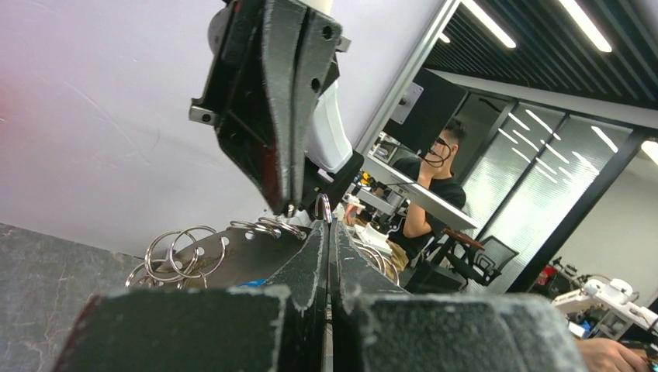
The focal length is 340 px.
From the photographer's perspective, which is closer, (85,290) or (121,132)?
(85,290)

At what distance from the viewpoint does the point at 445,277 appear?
325.6cm

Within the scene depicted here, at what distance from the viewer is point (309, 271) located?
8.8 cm

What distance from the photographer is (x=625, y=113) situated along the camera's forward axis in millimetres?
3459

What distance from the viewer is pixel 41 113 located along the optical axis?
1.965 ft

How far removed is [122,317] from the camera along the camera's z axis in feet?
0.104

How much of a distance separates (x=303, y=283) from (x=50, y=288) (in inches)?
25.99

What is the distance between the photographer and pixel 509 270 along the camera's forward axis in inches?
158.72

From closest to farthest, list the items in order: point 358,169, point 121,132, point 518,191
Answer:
point 358,169, point 121,132, point 518,191

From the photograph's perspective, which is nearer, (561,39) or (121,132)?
(121,132)

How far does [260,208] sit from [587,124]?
4.536m

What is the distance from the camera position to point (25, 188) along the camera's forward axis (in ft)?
2.085

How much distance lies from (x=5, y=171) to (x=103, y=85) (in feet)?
0.800

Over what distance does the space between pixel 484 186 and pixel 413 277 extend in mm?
1869

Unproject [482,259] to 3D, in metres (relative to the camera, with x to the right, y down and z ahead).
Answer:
(1.794, 0.881, 4.052)

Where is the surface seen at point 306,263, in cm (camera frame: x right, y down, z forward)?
(-0.8, 2.2, 9.5)

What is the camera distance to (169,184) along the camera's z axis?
717mm

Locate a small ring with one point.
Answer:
(326, 206)
